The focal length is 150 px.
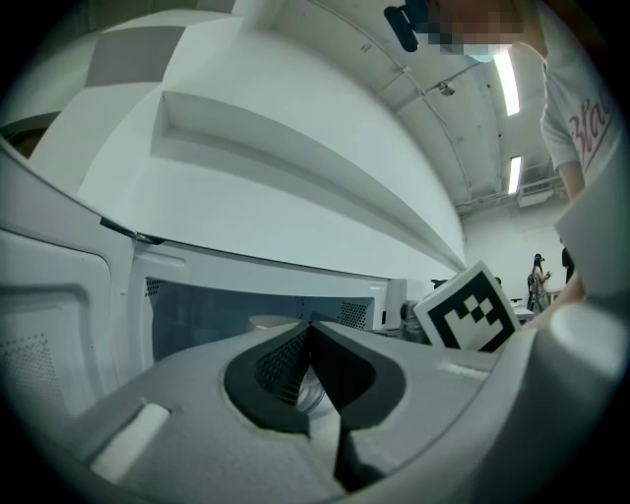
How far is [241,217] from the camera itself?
457mm

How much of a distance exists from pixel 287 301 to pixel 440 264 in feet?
6.825

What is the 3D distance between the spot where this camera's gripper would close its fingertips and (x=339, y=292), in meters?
0.076

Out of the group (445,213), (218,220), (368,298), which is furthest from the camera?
(445,213)

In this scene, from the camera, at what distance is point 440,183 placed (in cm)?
197.5

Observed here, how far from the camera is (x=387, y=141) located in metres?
0.878

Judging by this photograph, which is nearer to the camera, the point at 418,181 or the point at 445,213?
the point at 418,181

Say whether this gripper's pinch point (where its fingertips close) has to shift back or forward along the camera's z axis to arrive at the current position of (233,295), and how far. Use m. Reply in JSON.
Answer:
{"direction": "forward", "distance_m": 0.235}

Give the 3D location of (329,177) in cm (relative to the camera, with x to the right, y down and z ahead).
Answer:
(7.7, -33.6, 66.2)

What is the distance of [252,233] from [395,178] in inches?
33.05

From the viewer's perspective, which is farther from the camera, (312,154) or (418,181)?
(418,181)

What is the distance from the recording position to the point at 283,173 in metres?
0.562

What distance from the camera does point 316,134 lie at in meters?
0.473

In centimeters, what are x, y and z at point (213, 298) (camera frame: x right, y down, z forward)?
(-24.6, 12.5, 31.5)

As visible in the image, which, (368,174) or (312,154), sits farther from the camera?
(368,174)

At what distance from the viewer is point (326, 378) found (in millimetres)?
79

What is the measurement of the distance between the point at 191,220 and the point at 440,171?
3.666 m

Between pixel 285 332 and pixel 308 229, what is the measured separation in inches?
20.28

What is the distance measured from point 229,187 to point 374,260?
30.00 inches

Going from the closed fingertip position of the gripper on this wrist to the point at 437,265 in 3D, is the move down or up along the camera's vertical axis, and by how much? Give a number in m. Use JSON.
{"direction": "down", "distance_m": 0.153}

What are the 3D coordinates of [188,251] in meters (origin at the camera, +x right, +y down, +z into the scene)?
(-0.104, 0.003, 0.102)

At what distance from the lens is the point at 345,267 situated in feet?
2.163

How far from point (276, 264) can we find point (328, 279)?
0.067 metres

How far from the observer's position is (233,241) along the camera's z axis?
0.433 m

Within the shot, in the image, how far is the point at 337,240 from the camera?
2.157 ft

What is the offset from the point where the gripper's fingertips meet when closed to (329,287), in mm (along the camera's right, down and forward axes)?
(12, -6, 65)

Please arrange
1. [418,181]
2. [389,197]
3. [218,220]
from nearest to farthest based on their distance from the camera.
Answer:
[218,220]
[389,197]
[418,181]
